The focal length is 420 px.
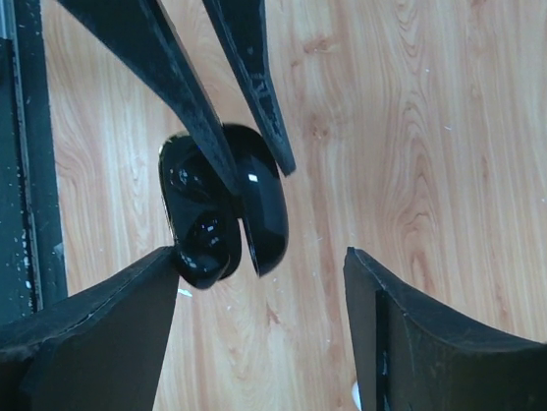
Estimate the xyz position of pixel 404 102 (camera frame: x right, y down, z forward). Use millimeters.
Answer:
(138, -108, 443)

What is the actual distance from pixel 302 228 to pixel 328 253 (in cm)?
3.6

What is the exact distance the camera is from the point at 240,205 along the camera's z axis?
0.452 ft

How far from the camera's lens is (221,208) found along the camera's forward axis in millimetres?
146

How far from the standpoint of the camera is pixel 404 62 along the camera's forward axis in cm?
44.5

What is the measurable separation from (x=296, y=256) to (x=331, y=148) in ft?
0.383

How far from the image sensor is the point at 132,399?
0.103 m

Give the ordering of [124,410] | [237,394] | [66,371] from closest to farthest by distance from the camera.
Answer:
[66,371] → [124,410] → [237,394]

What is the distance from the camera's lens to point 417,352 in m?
0.067

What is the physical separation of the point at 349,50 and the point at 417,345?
42.4 centimetres

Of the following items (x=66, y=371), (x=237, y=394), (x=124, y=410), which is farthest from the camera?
(x=237, y=394)

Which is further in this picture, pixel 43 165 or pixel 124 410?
pixel 43 165

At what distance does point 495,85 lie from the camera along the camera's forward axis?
0.445m

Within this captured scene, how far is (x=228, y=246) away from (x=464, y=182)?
1.200 feet

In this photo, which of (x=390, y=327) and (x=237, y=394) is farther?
(x=237, y=394)

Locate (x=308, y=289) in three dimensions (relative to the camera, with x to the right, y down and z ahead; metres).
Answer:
(0.037, 0.086, 0.432)

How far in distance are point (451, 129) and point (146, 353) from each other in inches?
16.31

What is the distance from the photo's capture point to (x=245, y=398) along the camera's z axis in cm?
42.6

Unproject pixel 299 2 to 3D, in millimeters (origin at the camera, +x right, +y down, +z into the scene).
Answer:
(27, -215, 445)

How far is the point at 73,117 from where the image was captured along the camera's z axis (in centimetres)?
43.6

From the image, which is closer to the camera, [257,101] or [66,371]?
[66,371]

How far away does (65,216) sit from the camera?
43.1 cm

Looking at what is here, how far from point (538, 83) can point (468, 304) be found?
0.810 feet
